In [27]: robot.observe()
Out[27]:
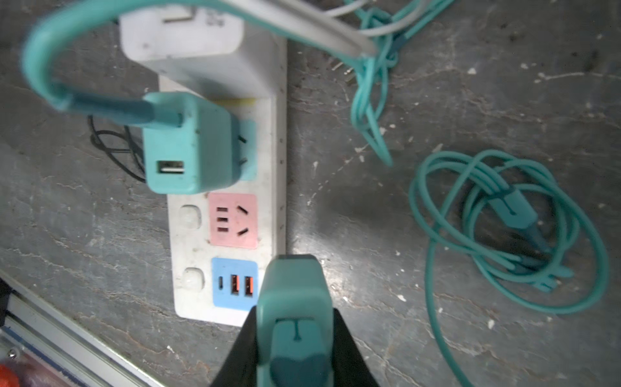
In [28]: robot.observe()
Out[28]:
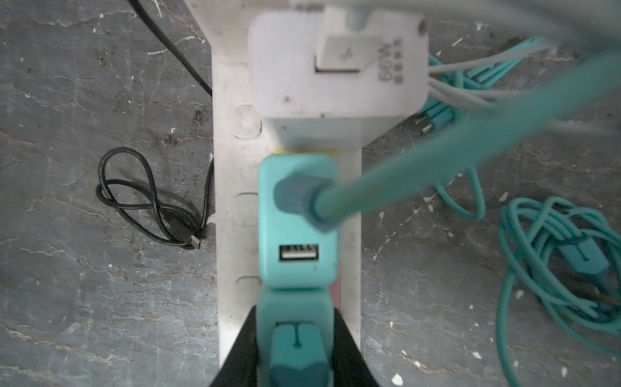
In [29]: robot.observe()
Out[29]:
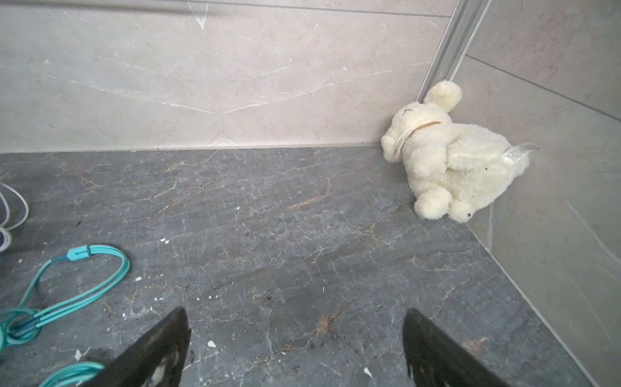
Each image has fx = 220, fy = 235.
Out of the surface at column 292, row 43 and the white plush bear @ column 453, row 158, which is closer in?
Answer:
The white plush bear @ column 453, row 158
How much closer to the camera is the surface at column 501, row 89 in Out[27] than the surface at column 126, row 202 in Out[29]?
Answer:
216 mm
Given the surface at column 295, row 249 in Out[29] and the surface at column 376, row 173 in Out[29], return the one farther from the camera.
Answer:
The surface at column 376, row 173 in Out[29]
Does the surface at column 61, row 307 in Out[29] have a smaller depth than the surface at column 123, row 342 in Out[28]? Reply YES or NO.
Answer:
NO
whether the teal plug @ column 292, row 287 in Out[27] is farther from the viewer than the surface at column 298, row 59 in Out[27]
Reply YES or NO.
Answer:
NO
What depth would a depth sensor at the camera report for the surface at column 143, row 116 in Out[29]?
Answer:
428 mm
